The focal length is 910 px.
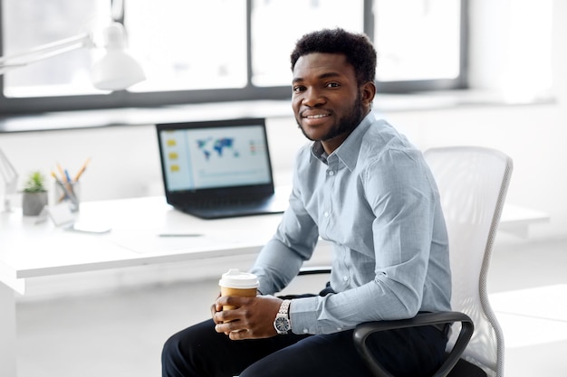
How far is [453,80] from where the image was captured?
568 centimetres

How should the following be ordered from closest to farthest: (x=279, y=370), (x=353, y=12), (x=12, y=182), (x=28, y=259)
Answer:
(x=279, y=370) < (x=28, y=259) < (x=12, y=182) < (x=353, y=12)

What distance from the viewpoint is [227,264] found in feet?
15.1

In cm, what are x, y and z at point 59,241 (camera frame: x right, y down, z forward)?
(-63, 15, 253)

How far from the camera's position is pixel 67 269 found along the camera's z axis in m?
2.29

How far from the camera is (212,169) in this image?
3061mm

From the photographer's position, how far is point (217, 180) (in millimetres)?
3062

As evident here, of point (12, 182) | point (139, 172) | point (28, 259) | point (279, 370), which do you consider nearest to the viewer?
point (279, 370)

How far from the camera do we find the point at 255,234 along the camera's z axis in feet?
8.64

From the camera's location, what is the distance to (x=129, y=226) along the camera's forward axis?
107 inches

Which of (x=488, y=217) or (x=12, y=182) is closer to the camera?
(x=488, y=217)

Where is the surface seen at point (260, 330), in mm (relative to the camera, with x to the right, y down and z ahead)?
(-48, 297, 1895)

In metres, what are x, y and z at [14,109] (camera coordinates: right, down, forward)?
(-1.33, -0.39, 4.49)

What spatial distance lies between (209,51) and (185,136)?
205cm

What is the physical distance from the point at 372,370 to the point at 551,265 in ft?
10.7

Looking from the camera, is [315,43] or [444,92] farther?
[444,92]

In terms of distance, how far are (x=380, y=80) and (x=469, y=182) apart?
11.0ft

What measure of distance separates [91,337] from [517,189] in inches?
105

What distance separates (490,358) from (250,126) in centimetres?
135

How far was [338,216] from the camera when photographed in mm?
2055

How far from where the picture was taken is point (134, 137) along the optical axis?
4324 mm

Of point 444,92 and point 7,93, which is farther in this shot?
point 444,92

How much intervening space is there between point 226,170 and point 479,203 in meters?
1.15
